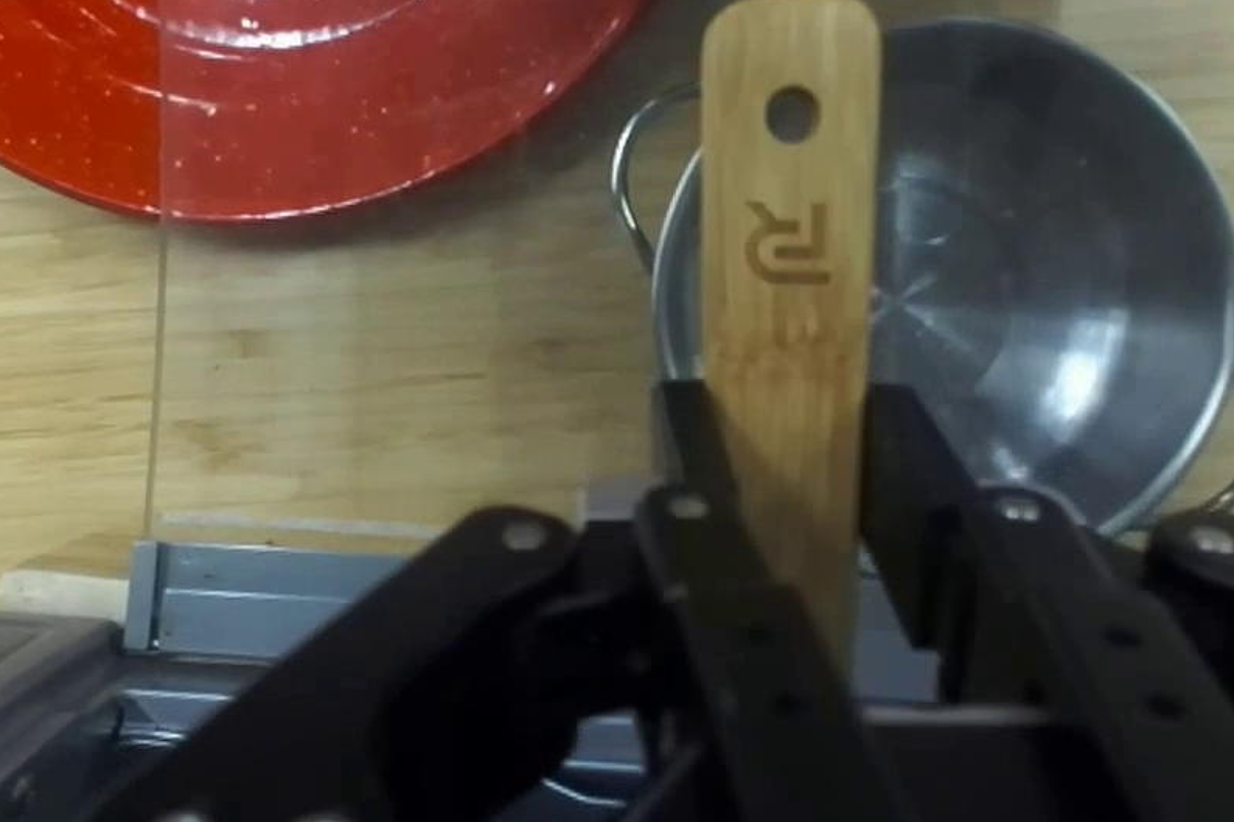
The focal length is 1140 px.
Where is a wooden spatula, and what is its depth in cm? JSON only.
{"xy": [793, 42], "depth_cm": 15.5}
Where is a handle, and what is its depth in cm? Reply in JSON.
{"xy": [620, 167], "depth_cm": 26.1}
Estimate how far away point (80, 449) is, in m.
0.310
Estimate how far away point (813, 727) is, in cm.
8.5
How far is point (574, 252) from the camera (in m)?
0.297
